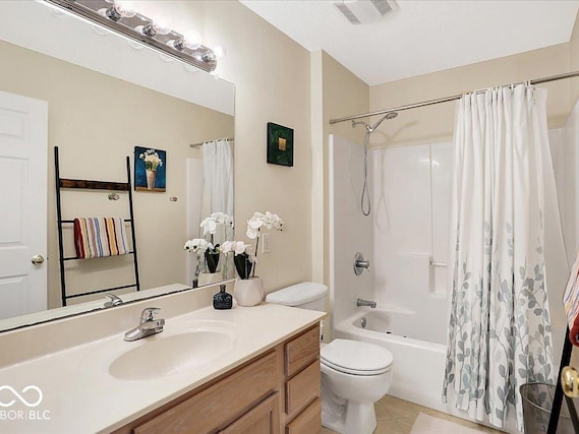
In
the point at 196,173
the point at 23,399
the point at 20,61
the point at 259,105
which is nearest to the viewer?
the point at 23,399

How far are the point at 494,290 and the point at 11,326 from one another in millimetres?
2238

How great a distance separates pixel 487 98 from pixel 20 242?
242cm

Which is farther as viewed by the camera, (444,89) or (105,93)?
(444,89)

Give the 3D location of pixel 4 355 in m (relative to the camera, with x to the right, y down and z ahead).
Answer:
(-0.89, 0.43, 1.09)

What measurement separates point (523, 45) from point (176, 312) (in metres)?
2.92

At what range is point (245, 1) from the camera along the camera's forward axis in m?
1.95

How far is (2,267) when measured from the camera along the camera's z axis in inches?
44.1

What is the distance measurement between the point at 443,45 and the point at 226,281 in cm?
223

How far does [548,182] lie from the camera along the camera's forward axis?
1.89 m

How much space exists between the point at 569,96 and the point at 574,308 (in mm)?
2175

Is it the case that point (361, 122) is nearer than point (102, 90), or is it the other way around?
point (102, 90)

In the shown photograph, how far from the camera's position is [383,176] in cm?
316

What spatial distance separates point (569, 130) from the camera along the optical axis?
2160mm

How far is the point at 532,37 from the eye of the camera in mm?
2321

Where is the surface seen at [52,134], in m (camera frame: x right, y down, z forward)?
(-0.84, -0.29, 1.22)

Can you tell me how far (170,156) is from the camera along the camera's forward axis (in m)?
1.59

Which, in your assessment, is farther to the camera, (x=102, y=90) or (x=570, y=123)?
(x=570, y=123)

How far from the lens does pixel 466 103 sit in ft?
6.97

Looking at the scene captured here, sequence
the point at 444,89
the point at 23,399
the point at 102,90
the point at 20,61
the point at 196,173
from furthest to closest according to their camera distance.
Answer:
the point at 444,89, the point at 196,173, the point at 102,90, the point at 20,61, the point at 23,399

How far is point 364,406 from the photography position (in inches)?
75.7

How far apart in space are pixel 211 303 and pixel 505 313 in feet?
5.36

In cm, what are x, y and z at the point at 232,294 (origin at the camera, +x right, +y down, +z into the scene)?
(-31, 43, 188)
